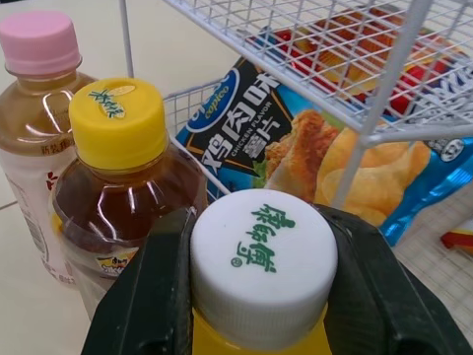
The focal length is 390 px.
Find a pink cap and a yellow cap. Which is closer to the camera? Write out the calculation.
Pink cap: pixel (38, 42), depth ≈ 15.1 cm
Yellow cap: pixel (115, 113), depth ≈ 11.7 cm
Comparison: 11.7 < 15.1
Closer to the camera: yellow cap
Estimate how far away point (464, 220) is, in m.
0.300
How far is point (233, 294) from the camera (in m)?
0.071
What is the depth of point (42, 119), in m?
0.167
